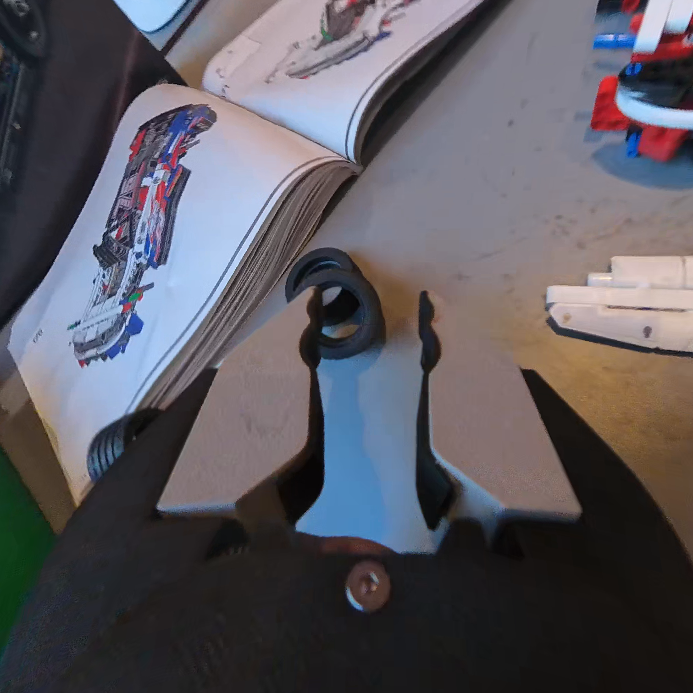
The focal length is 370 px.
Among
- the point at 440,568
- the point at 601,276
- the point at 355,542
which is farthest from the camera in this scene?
the point at 355,542

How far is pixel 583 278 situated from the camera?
15.5 cm

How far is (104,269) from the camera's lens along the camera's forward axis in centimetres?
27.0

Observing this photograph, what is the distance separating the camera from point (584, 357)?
0.147 metres

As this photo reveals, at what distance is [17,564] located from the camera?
0.213 m

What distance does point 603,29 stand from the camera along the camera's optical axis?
179mm

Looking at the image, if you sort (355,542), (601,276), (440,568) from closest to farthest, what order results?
(440,568)
(601,276)
(355,542)

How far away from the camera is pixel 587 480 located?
0.065 meters

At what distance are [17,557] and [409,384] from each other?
228 mm

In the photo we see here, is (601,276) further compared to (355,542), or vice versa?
(355,542)

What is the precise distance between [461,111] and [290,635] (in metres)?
0.246

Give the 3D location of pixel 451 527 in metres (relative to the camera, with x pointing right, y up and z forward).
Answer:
(0.018, -0.029, 0.061)

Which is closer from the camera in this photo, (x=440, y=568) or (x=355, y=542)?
(x=440, y=568)

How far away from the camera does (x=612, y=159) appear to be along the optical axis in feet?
0.530

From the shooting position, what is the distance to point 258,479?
70 millimetres

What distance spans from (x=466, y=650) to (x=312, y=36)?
0.352 metres

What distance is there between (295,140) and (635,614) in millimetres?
248

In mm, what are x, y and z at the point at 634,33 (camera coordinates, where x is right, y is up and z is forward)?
(130, 141, 149)

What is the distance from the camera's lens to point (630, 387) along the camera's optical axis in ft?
0.452

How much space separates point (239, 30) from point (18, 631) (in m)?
0.432

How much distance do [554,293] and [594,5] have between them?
176 millimetres

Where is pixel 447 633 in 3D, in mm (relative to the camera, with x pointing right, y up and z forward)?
(13, -35, 47)
